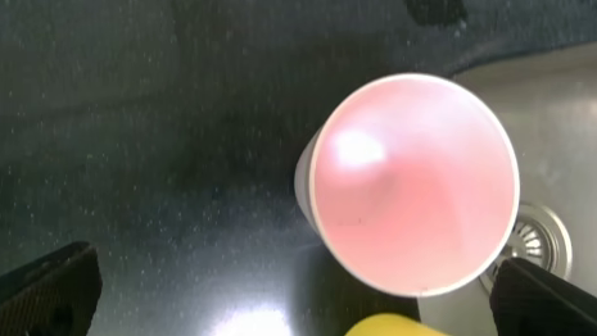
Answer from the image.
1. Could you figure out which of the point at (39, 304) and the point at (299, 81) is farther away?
point at (299, 81)
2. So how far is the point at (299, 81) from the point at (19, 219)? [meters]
0.162
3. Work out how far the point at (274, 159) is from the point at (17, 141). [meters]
0.131
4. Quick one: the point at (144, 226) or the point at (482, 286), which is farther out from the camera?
point at (482, 286)
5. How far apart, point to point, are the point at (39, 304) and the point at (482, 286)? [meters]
0.238
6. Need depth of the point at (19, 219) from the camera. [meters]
0.197
